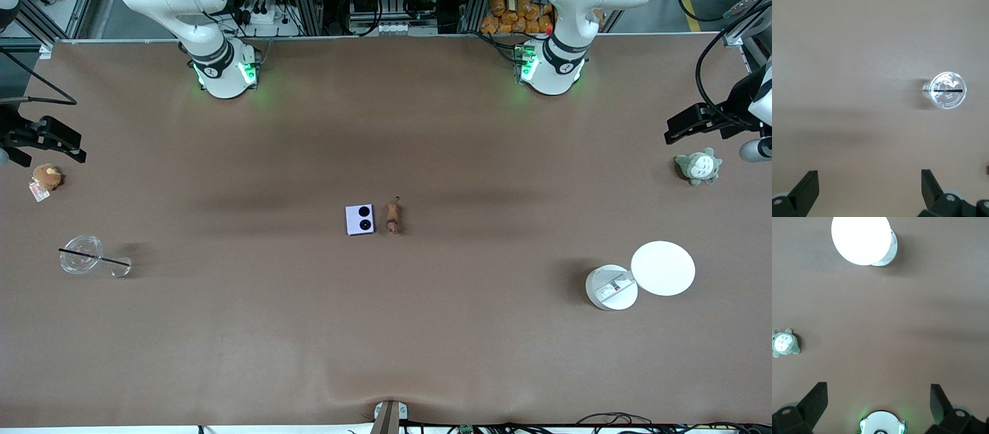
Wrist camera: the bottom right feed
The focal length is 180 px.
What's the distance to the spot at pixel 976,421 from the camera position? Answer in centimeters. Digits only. 10.1
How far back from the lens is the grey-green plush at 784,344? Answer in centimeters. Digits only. 61.1
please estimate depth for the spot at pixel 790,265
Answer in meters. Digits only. 0.596
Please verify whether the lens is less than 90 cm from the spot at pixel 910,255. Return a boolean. True
